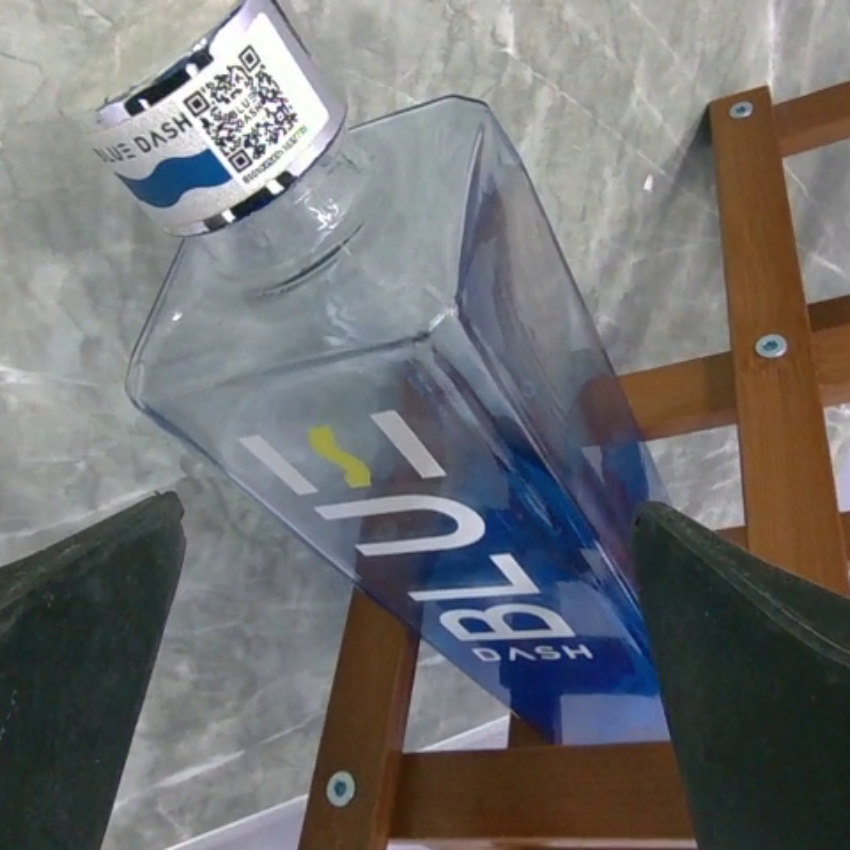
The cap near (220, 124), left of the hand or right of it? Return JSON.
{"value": "left"}

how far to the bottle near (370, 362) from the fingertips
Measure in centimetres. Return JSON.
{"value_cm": 5.2}

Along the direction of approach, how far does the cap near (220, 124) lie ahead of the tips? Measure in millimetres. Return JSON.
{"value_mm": 6}

